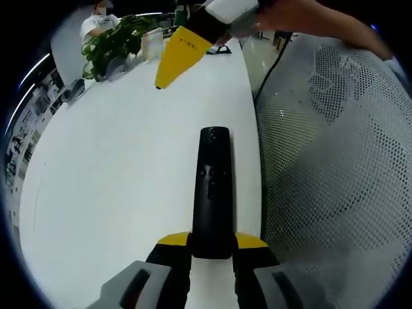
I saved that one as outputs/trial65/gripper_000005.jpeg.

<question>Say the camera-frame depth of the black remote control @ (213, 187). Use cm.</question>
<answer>12.2 cm from the camera.</answer>
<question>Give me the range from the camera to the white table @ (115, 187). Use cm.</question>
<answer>Around 14.6 cm.</answer>
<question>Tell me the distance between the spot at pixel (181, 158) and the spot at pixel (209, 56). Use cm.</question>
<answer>~40.3 cm</answer>
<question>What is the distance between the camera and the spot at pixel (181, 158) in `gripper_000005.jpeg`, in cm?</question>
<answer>16.6 cm.</answer>
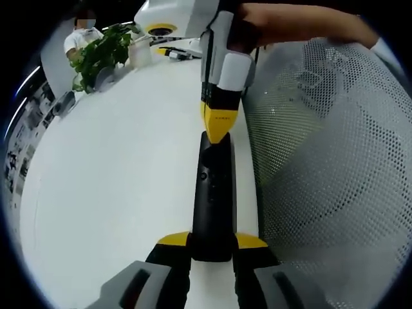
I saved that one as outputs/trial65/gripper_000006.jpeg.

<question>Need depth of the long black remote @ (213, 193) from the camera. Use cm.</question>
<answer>It's about 13.4 cm away.</answer>
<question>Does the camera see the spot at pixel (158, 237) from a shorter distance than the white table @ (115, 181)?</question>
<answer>yes</answer>
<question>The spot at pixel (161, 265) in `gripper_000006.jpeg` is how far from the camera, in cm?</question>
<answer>Approximately 5.6 cm.</answer>
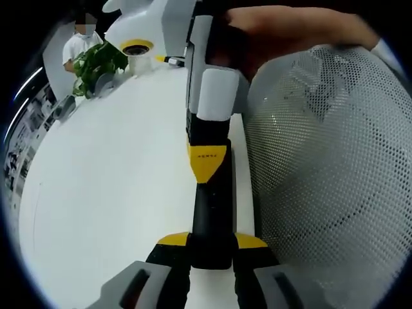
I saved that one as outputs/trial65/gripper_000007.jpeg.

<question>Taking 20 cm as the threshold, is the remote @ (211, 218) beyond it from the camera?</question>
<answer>no</answer>
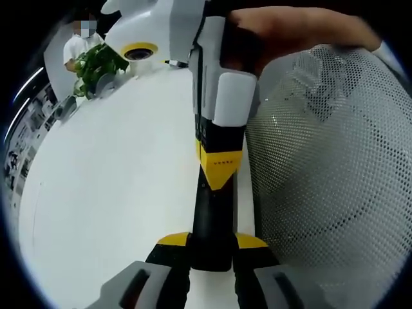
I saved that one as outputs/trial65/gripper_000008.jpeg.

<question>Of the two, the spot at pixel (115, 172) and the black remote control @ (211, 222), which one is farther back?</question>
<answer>The spot at pixel (115, 172).</answer>
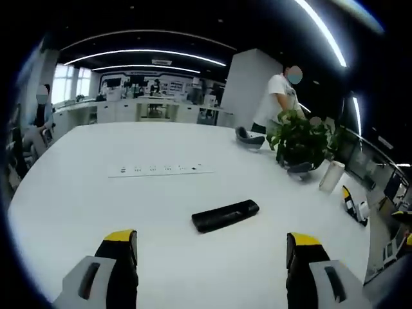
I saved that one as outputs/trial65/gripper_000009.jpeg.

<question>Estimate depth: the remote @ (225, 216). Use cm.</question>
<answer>It's 25.0 cm away.</answer>
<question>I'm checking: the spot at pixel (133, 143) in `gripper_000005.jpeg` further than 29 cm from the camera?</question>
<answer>no</answer>
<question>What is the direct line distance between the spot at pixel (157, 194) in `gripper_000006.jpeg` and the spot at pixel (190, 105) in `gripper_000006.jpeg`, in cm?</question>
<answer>I'd say 16.4 cm.</answer>
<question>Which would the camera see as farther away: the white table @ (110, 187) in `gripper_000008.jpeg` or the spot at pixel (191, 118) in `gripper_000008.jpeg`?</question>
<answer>The spot at pixel (191, 118) in `gripper_000008.jpeg` lies farther out.</answer>
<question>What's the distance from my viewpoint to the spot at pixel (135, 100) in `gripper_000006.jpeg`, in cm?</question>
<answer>It's 25.1 cm away.</answer>
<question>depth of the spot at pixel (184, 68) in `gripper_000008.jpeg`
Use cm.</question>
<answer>Looks like 39.3 cm.</answer>
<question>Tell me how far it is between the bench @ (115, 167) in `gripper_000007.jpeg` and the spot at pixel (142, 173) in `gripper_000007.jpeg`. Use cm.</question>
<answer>About 5.4 cm apart.</answer>
